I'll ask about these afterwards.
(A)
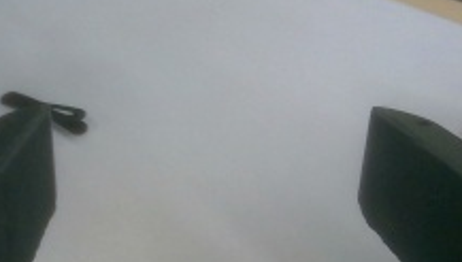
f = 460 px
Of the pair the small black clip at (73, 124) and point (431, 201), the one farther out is the small black clip at (73, 124).
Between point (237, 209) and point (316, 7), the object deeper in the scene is point (316, 7).
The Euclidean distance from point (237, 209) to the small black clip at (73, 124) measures 12.4 centimetres.
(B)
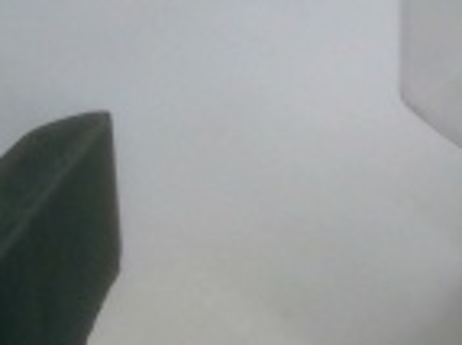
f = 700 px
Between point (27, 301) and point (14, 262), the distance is 0.5 centimetres.
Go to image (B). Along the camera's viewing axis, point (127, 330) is 27.0 centimetres out.
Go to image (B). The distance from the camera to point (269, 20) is 44.9 centimetres.
